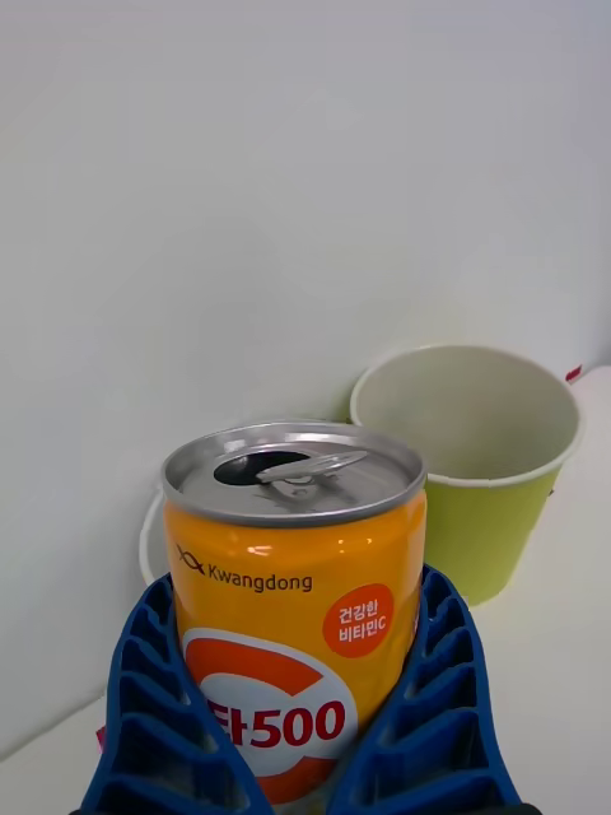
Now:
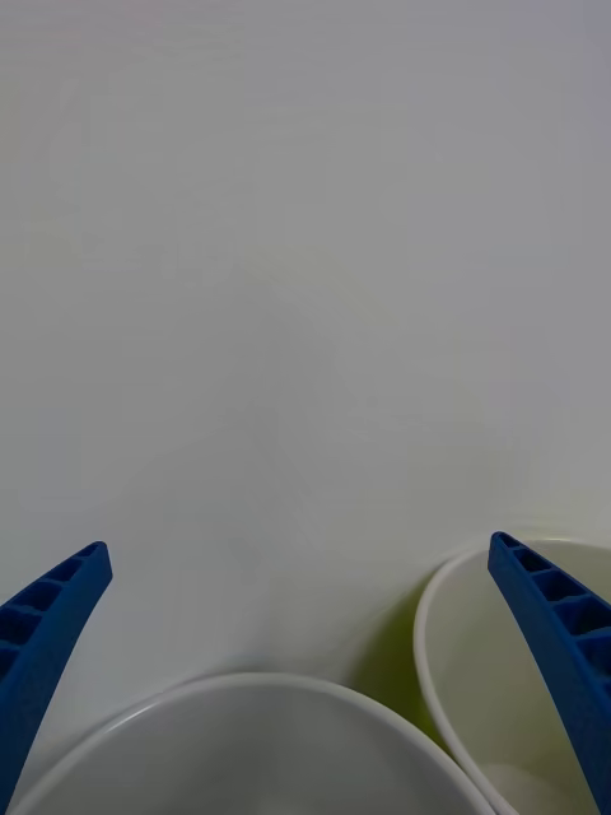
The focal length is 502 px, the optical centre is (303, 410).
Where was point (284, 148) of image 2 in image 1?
[233, 141]
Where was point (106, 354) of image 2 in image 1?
[165, 266]
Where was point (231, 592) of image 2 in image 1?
[244, 388]
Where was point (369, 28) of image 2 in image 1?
[269, 61]
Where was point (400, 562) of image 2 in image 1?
[341, 368]
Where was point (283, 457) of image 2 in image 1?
[260, 310]
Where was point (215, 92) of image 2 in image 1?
[194, 121]
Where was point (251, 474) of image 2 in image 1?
[245, 321]
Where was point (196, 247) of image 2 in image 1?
[198, 204]
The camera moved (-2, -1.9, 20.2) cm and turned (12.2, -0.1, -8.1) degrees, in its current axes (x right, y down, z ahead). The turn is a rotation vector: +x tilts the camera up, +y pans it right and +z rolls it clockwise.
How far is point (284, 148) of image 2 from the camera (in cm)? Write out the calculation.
Same point in image 1: (233, 141)
Lens distortion: small
With the camera's turn undone = (233, 141) rotated by (-12.2, 0.1, 8.1) degrees = (268, 260)
Shift in y = 260 - 148 = 112 px
Pixels from centre = 260 - 410 = -150 px
Depth = (focal length × move down - pixels from centre × move ahead) / shift = (502 × (-1.9) - (-150) × 20.2) / 112 = (-953.8 - (-3030)) / 112 = 2076.2 / 112 = 18.5 cm
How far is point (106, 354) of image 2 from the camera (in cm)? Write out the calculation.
Same point in image 1: (165, 266)
Lens distortion: small
With the camera's turn undone = (165, 266) rotated by (-12.2, 0.1, 8.1) degrees = (185, 359)
Shift in x = 185 - 106 = 79 px
Pixels from centre = 185 - 303 = -118 px
Depth = (focal length × move right - pixels from centre × move ahead) / shift = (502 × (-2) - (-118) × 20.2) / 79 = (-1004 - (-2383.6)) / 79 = 1379.6 / 79 = 17.5 cm
